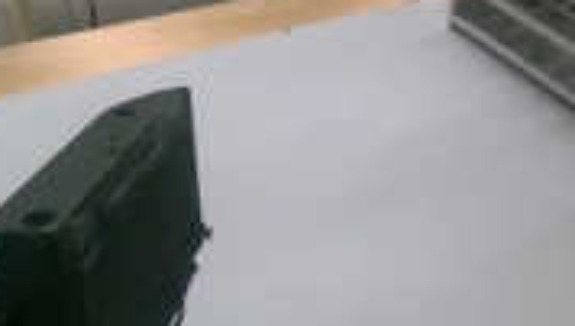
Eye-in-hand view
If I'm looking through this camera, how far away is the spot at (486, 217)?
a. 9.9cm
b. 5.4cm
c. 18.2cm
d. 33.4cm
d
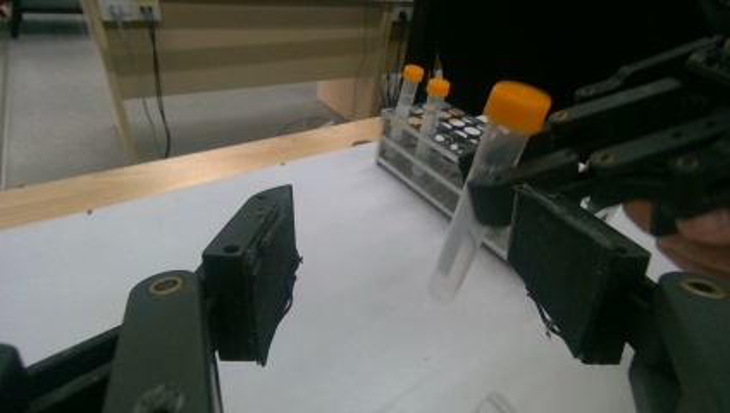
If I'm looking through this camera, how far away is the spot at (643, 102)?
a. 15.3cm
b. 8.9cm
a
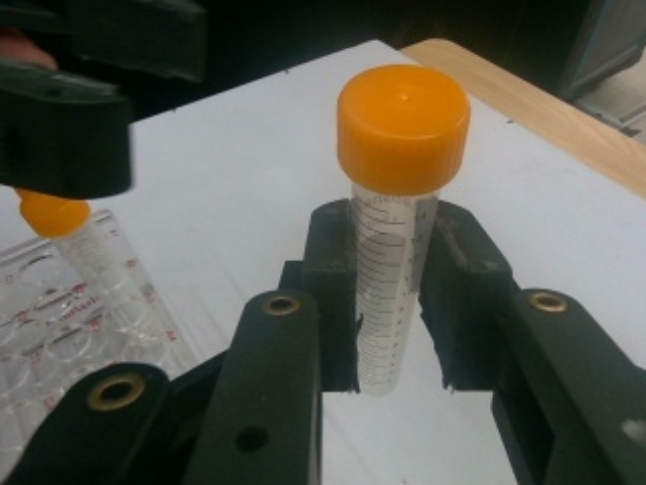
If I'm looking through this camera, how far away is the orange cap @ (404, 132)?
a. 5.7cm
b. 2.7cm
a
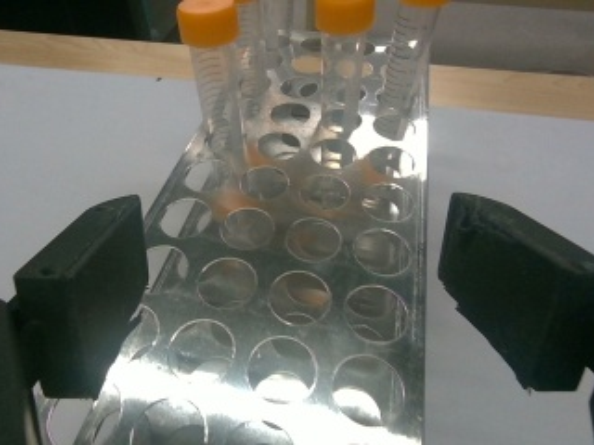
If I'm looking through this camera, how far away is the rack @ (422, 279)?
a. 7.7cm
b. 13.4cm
b
